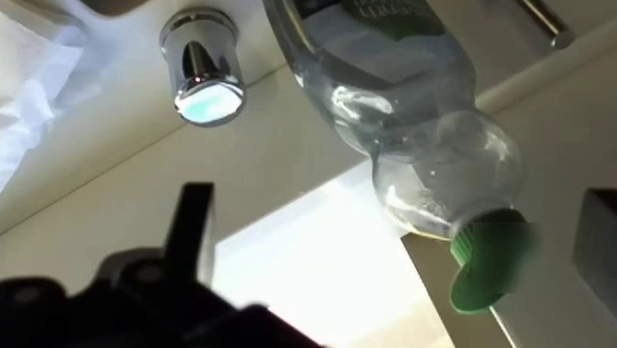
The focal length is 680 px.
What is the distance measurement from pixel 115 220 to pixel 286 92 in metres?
0.140

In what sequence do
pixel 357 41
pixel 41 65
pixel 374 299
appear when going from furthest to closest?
pixel 374 299
pixel 41 65
pixel 357 41

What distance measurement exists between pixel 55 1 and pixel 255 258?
19.2 cm

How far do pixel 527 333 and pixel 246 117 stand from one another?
0.694 feet

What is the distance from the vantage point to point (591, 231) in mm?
159

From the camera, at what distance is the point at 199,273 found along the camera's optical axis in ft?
0.422

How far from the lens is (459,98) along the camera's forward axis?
29.3 centimetres

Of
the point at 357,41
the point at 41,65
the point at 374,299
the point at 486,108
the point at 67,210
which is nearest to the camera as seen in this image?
the point at 357,41

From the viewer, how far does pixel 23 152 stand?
1.242 ft

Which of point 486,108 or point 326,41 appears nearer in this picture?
point 326,41

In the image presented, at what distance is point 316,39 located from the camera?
1.028ft

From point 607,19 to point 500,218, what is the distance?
178 mm

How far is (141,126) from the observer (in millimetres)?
448

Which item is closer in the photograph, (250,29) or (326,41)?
(326,41)

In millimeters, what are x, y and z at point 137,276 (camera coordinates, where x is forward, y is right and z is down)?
(112, -28, 17)

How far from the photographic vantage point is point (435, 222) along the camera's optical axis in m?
0.268

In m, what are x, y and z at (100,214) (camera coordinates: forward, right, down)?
(0.450, -0.140, 0.027)

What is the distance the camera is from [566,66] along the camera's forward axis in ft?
1.268

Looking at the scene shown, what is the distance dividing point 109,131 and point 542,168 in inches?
10.53

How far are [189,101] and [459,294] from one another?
0.190 metres

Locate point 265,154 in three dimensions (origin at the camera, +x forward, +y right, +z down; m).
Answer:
(0.418, -0.027, -0.012)

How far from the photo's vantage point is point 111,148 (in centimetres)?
45.3

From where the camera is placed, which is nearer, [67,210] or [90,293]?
[90,293]
